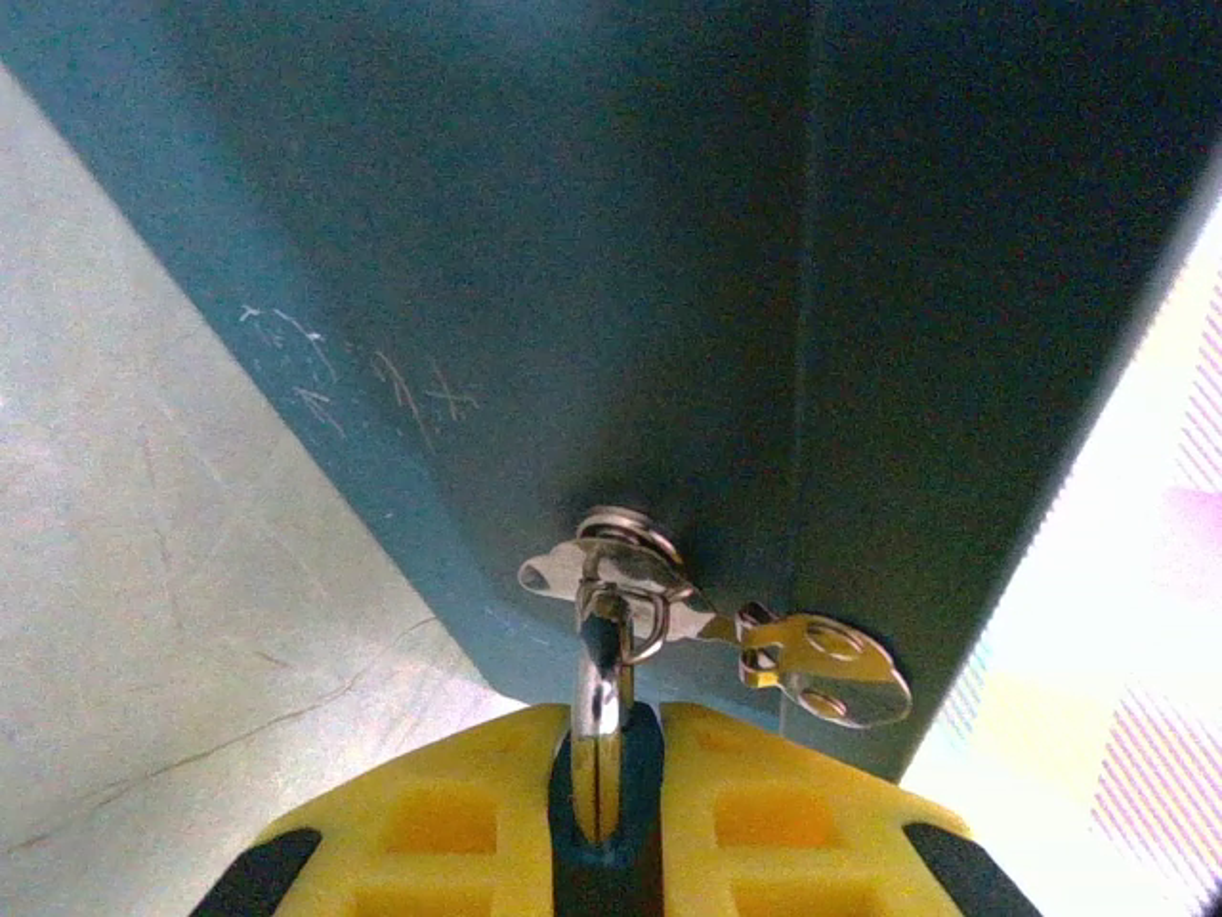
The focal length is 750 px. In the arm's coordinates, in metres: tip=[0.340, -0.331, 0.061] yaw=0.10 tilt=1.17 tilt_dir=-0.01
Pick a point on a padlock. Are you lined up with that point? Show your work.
Padlock: at (602, 698)
Spot straight below the gripper: (346, 652)
Error right in the picture ≈ -0.013 m (measured parallel to the ground, though from here the point appears right of the landing spot)
Error up in the picture ≈ 0.025 m (measured parallel to the ground, though from here the point appears below the landing spot)
Picture right, in the arm's axes = (cos(yaw), sin(yaw)) = (cos(0.10), sin(0.10)) = (0.995, 0.100)
Picture up, in the arm's axes = (-sin(yaw), cos(yaw)) = (-0.100, 0.995)
Move = error right × picture right + error up × picture up = -0.013 × (0.995, 0.100) + 0.025 × (-0.100, 0.995) = (-0.015, 0.024) m
New position = tip + move = (0.340, -0.331) + (-0.015, 0.024) = (0.325, -0.307) m
Length of the move = √((-0.015)² + 0.024²) = 0.028 m
Lined up (within 0.02 m)? 0.028 ≥ 0.02, so no
